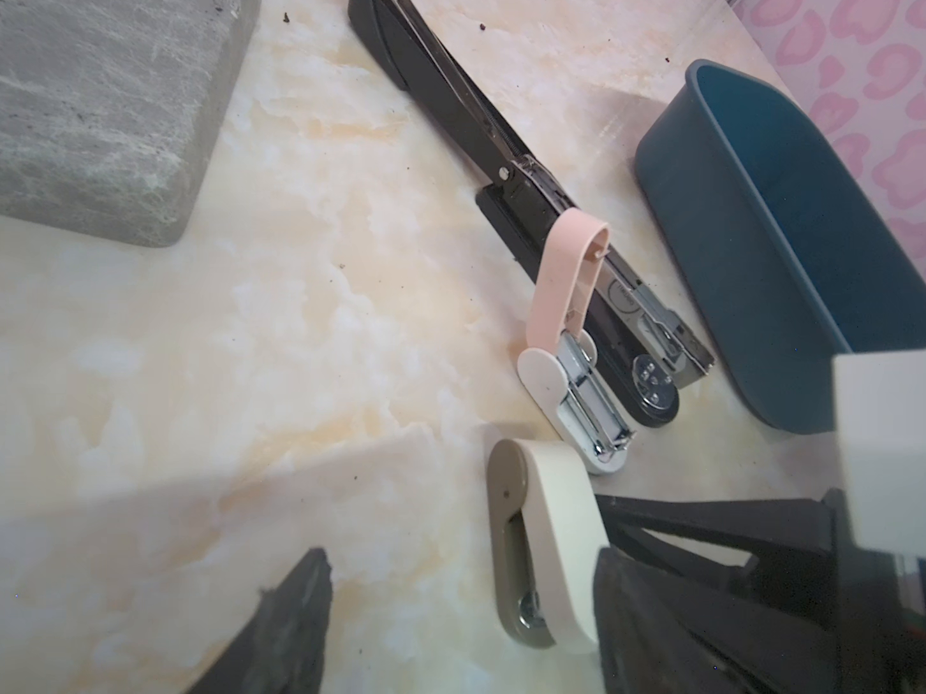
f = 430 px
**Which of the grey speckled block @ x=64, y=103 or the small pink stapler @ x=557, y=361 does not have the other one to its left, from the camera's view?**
the grey speckled block

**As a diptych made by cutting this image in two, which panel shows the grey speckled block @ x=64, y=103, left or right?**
left

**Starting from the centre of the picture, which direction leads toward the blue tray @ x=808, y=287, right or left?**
right

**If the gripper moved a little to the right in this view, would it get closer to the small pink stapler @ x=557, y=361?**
yes

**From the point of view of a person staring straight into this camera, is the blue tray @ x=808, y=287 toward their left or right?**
left

